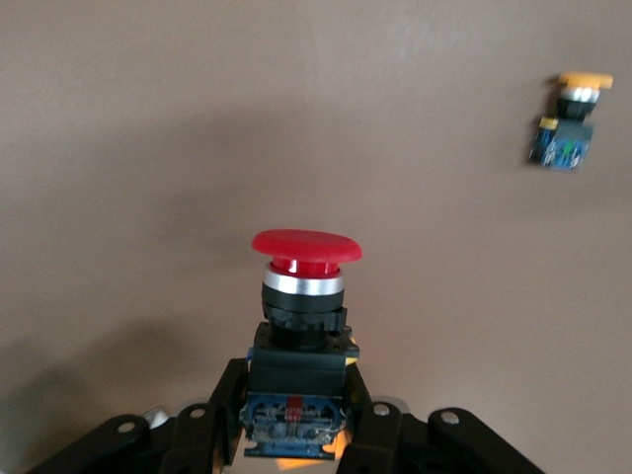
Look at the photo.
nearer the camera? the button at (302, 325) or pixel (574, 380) button at (302, 325)
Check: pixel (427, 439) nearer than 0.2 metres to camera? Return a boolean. True
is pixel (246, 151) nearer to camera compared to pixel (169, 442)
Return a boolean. False
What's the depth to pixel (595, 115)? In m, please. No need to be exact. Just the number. 0.34
